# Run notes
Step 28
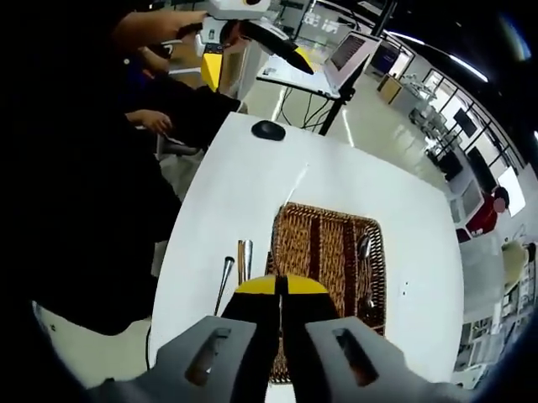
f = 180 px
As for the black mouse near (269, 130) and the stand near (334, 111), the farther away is the stand.
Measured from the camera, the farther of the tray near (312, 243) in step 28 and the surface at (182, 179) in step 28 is the surface at (182, 179) in step 28.
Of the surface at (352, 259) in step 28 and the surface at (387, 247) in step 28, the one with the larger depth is the surface at (387, 247) in step 28.
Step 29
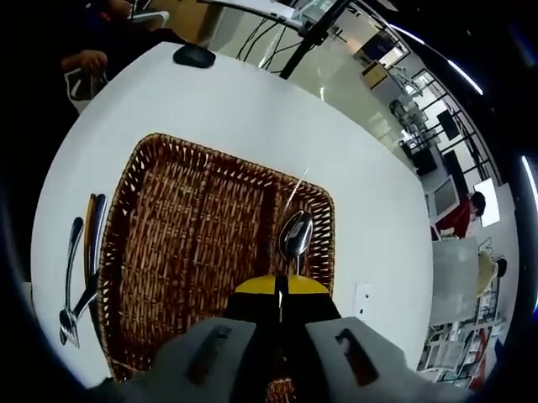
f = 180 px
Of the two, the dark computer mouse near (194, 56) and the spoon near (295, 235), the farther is the dark computer mouse.
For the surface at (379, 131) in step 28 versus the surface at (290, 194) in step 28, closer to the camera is the surface at (290, 194) in step 28.
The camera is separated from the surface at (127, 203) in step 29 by 14.4cm.
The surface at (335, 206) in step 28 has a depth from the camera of 44.8cm.
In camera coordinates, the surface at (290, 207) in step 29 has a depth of 25.6cm.
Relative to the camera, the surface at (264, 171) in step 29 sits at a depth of 20.8cm.
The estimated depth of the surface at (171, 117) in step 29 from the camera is 22.0cm.
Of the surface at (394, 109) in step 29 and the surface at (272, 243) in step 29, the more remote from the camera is the surface at (394, 109) in step 29.
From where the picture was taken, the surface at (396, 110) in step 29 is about 411.7cm away.
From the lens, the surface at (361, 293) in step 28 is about 32.6cm away.
